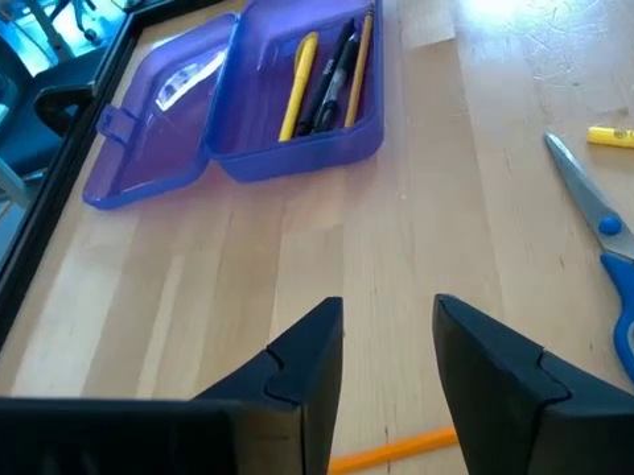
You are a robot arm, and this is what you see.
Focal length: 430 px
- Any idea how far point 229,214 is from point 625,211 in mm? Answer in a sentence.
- In the real scene, point 229,214 and point 625,211 are separated by 266 millimetres, point to point.
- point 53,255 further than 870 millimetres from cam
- no
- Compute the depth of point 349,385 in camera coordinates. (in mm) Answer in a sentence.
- Looking through the camera, point 349,385 is about 236 millimetres away.
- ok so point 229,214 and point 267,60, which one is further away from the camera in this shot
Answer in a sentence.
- Out of point 229,214 and point 267,60, the one further from the camera is point 267,60.
